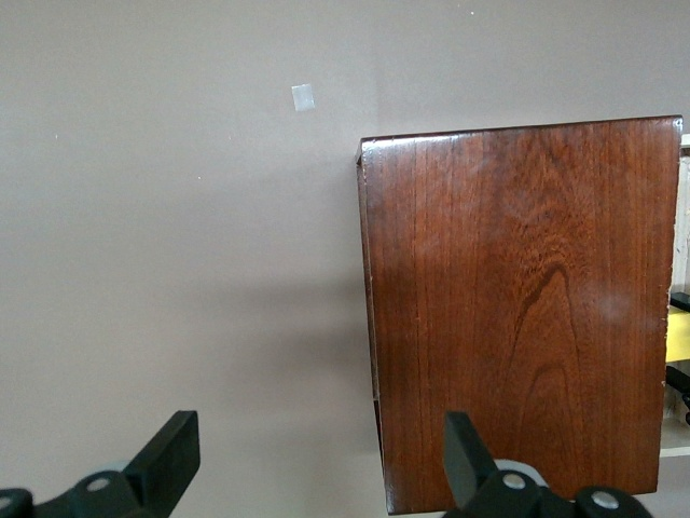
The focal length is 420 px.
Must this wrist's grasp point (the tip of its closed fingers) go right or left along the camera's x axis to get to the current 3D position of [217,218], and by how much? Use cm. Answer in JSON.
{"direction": "left", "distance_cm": 15.9}

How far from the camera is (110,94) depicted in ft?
1.67

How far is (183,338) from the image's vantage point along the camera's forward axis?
1.869 ft

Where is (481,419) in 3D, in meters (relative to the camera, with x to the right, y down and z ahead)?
(0.119, 0.139, 0.371)

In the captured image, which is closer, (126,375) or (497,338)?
(497,338)

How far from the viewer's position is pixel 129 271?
55.2cm

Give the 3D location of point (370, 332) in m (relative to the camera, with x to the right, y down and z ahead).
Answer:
(0.030, 0.093, 0.565)

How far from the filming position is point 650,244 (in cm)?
34.5

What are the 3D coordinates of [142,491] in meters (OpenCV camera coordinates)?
(-0.057, 0.063, 0.114)

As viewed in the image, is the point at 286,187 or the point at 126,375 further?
the point at 126,375

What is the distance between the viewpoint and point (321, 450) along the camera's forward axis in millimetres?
605

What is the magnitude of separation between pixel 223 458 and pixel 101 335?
0.803ft

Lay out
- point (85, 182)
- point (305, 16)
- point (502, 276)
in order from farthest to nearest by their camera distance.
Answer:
point (85, 182), point (305, 16), point (502, 276)

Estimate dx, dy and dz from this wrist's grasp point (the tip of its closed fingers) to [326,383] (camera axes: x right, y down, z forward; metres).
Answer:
(-0.021, 0.106, 0.421)

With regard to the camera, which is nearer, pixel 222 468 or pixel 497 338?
pixel 497 338

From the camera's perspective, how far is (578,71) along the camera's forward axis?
514 millimetres

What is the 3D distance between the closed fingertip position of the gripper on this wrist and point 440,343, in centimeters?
21.2

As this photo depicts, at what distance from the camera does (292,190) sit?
536mm

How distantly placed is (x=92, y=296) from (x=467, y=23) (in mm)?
594

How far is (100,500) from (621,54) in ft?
2.14

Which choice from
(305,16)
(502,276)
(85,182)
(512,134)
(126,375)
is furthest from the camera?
(126,375)

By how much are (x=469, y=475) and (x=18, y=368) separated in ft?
2.22

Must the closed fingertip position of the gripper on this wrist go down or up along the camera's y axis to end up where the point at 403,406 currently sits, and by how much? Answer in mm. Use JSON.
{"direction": "down", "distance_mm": 63}

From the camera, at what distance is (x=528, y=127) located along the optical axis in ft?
1.07

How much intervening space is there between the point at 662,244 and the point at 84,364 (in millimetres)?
686

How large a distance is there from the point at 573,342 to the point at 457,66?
0.35 m

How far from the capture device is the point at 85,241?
1.782 feet
